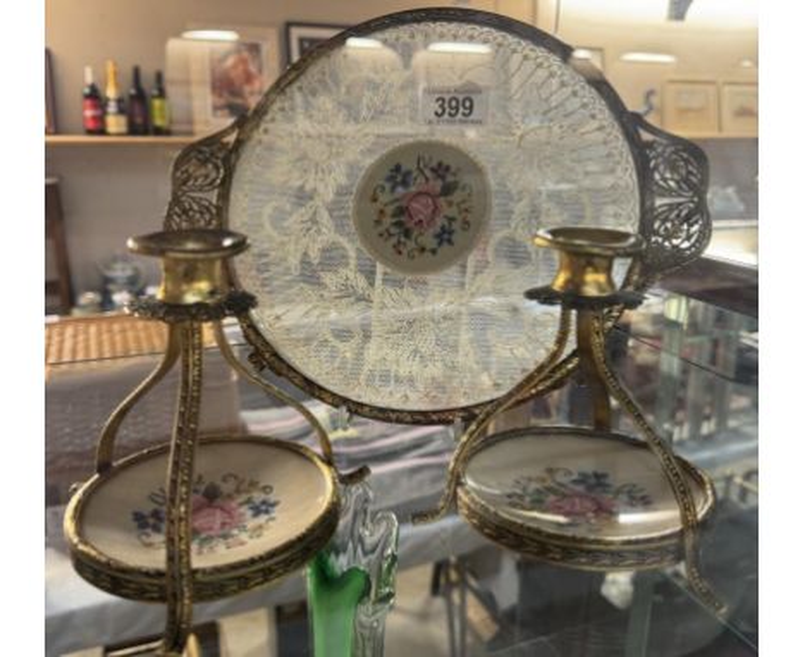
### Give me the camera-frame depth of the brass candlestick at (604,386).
Approximately 600mm.

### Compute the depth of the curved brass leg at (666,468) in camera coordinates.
The curved brass leg at (666,468) sits about 568mm away.

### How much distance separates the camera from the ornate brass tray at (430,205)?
About 619mm.

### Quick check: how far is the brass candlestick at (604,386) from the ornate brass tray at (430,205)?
It comes to 129mm.

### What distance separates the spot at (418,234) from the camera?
That's 622mm.

